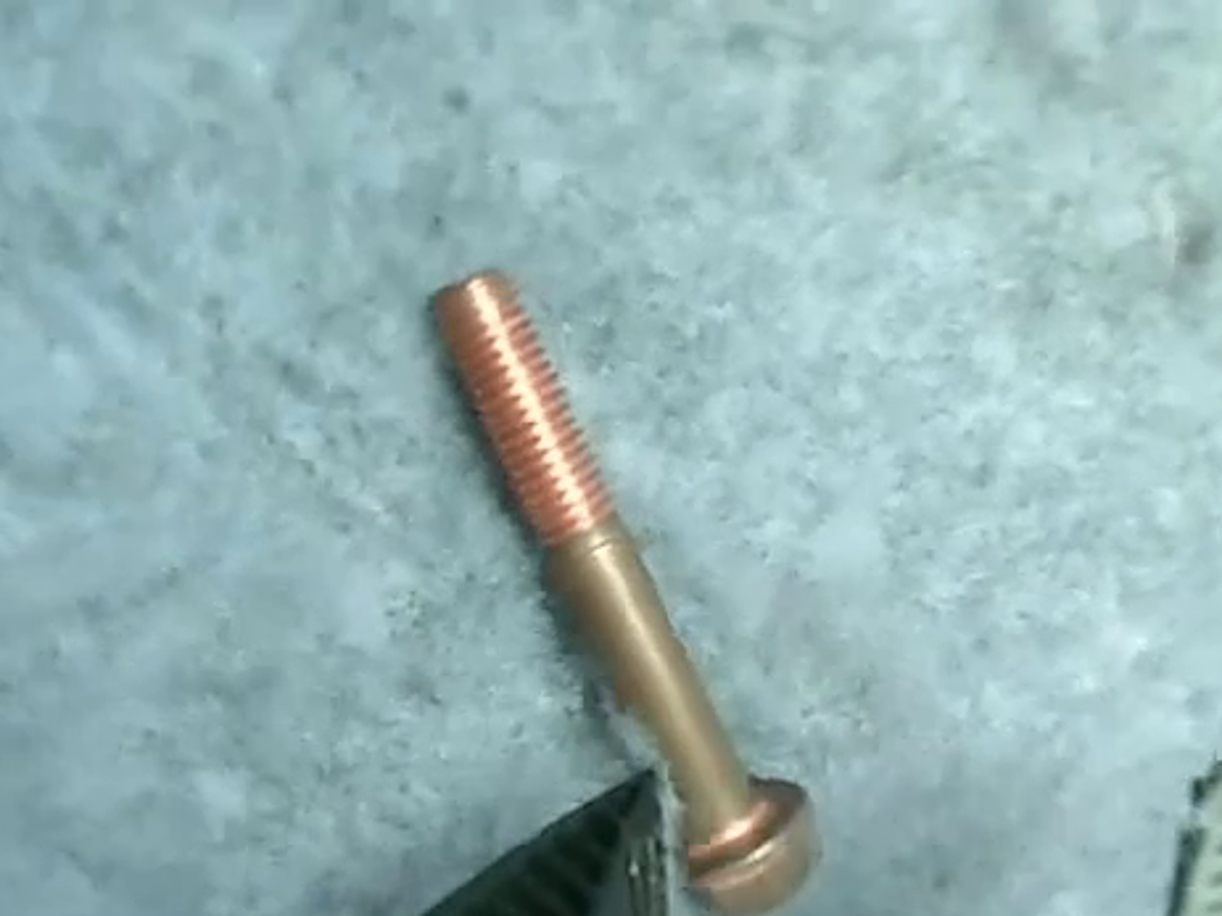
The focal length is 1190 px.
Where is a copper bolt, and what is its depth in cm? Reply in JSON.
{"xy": [618, 595], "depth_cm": 12.8}
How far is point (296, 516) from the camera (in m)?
0.128
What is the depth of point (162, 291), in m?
0.120
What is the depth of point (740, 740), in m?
0.144
